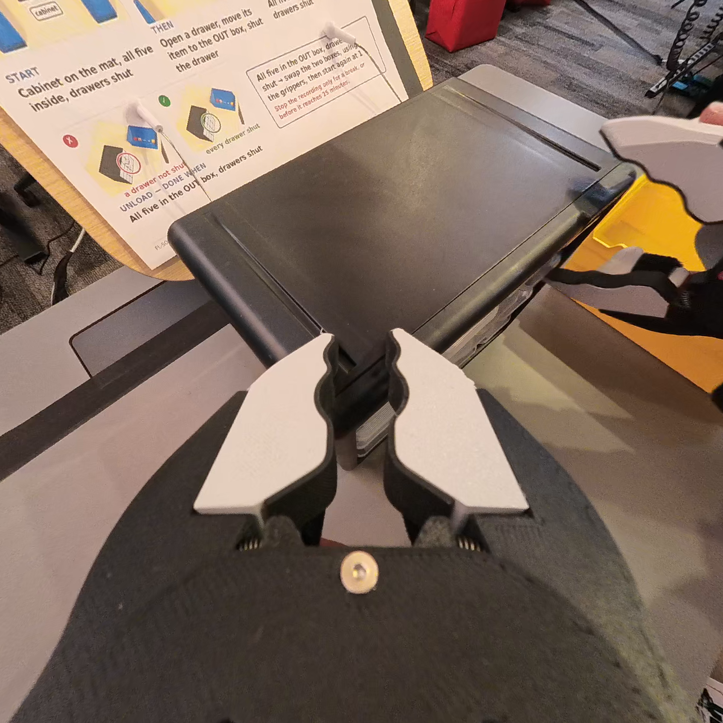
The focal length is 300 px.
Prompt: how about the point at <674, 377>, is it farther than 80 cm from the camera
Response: nope

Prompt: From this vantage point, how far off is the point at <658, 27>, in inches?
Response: 88.1 in

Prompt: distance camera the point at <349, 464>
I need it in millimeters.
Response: 254 mm

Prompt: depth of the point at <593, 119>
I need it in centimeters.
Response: 58.1 cm

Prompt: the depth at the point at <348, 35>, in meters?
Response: 0.245 m

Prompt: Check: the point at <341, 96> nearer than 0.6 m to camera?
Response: yep

